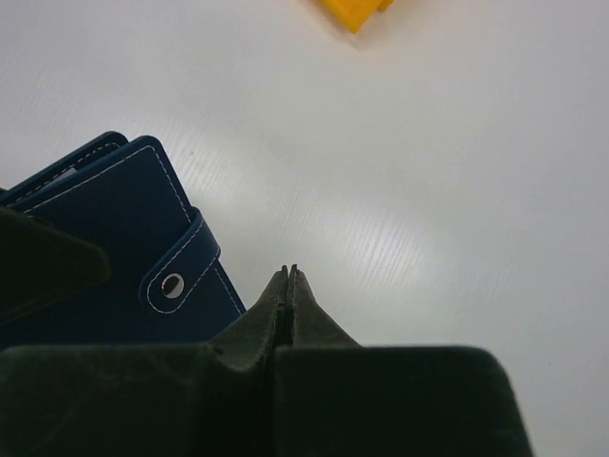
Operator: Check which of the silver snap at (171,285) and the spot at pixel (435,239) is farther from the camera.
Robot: The spot at pixel (435,239).
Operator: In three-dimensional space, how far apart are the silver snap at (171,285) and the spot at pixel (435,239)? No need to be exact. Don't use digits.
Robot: Thirty-one centimetres.
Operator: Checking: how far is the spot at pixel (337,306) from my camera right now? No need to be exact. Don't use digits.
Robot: Thirty-eight centimetres.
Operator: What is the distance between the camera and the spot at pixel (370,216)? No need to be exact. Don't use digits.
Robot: Thirty-nine centimetres.
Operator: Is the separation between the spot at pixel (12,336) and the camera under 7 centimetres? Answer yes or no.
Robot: No.
